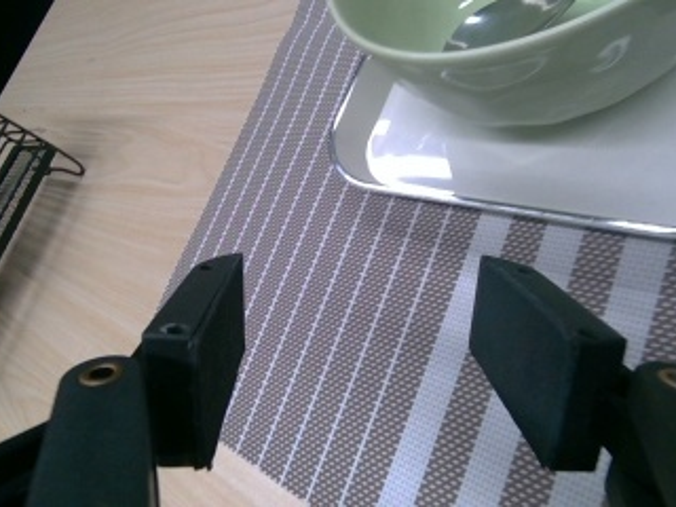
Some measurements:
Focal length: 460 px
> Report the depth value at the surface at (144, 83).
1. 35.7cm
2. 16.9cm
1
> Need depth of the bowl near (520, 64) from the camera.
1. 7.2cm
2. 11.1cm
2
> Say the depth of the surface at (451, 425).
1. 21.9cm
2. 14.8cm
3. 10.0cm
2
> depth from camera for the surface at (227, 440)
1. 19.0cm
2. 10.3cm
1
